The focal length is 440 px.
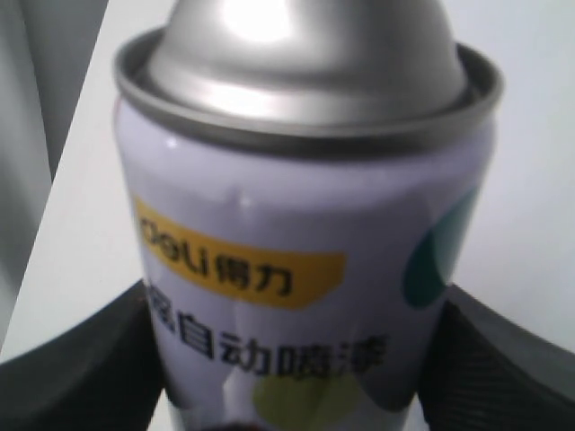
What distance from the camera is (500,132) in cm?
17.5

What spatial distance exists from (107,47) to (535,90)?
0.351m

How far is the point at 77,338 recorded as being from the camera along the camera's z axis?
8.2cm

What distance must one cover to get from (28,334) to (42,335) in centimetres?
3.5

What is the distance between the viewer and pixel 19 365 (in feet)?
0.238

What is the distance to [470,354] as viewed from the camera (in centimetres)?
8.5

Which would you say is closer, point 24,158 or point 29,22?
point 29,22

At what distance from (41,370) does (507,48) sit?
18.5cm

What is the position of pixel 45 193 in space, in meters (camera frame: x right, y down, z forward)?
(-0.386, -0.004, 0.717)

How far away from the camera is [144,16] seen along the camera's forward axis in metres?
0.358

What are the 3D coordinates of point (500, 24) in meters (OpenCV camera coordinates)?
(0.085, -0.068, 0.178)

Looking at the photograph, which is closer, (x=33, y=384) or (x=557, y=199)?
(x=33, y=384)

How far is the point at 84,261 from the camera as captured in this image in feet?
1.305

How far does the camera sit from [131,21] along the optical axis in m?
0.370

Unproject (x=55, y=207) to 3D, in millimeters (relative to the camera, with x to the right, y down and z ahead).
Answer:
(-228, 12, 441)

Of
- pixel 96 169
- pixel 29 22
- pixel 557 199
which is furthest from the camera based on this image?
pixel 29 22

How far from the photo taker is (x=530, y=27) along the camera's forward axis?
0.559 ft

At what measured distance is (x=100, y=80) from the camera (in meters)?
0.398

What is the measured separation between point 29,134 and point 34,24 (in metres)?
0.155

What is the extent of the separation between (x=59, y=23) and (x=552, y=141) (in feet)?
2.176

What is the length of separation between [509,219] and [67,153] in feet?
1.306

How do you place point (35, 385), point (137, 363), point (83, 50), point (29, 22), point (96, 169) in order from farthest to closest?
point (83, 50), point (29, 22), point (96, 169), point (137, 363), point (35, 385)
